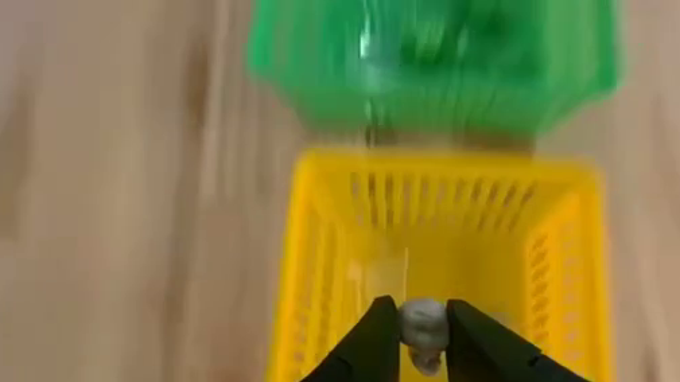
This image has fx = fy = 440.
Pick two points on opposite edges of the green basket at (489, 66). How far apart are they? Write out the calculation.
True size ≈ 14.9 cm
Edges: (251, 67), (618, 67)
Size in pixels = 618 - 251 = 367 px
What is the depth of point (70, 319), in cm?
21.0
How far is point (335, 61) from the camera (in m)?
0.239
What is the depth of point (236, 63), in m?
0.245
